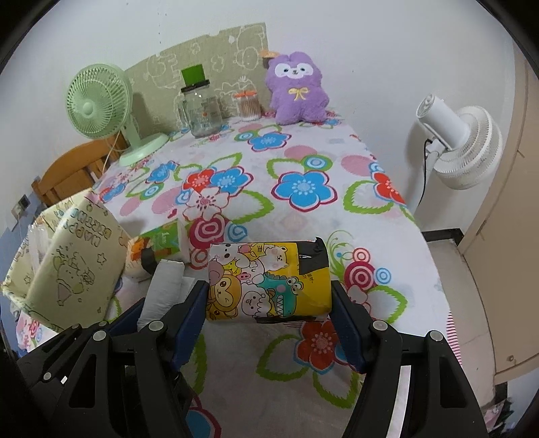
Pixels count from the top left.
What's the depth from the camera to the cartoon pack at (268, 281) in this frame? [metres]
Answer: About 0.111 m.
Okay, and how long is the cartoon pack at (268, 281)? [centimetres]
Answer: It's about 6.8 cm long.
